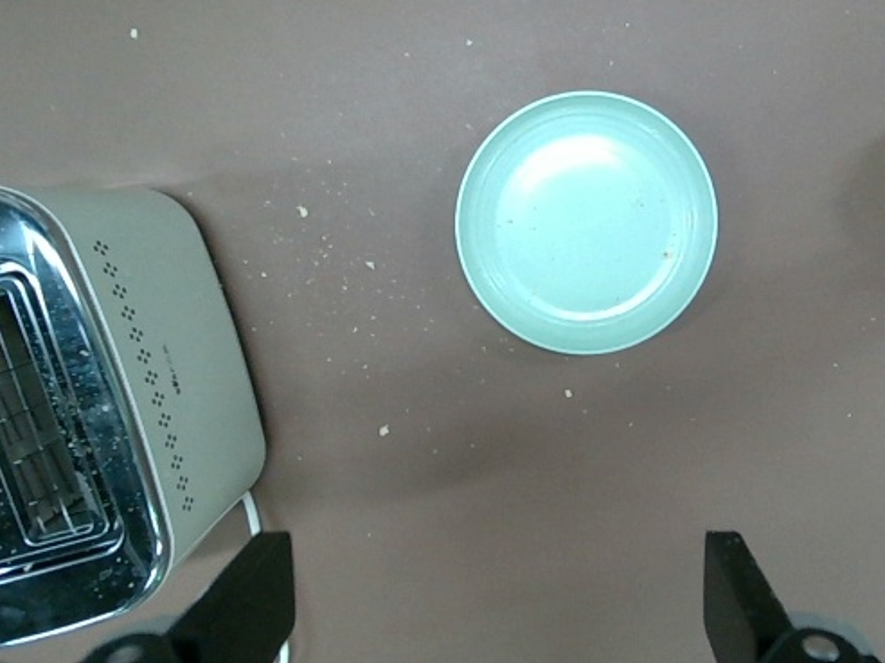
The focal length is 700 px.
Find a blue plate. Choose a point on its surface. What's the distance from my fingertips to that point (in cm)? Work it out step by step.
Where the fingertips would meet: at (501, 545), depth ~ 16.4 cm
Blue plate: at (585, 211), depth ~ 54.2 cm
Forward = object depth - fingertip depth = 54.2 - 16.4 = 37.8 cm
Right of the fingertips ~ 4.1 cm
Down from the fingertips ~ -11.8 cm
Total distance = sqrt(forward**2 + right**2 + down**2) = sqrt(37.8**2 + 4.1**2 + (-11.8)**2) = 39.8 cm
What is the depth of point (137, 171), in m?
0.526
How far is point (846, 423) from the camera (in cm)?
58.0
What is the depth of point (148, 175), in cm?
52.7
